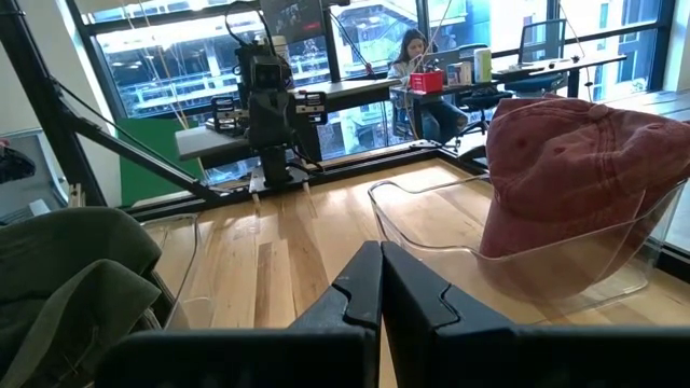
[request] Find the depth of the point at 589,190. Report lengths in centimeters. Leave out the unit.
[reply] 29.3
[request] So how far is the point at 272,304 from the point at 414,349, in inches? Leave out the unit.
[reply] 14.2
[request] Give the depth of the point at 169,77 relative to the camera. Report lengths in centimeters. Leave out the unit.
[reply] 341.2
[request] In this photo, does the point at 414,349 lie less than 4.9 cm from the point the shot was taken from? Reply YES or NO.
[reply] NO.
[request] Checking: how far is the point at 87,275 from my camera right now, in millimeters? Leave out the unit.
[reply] 197
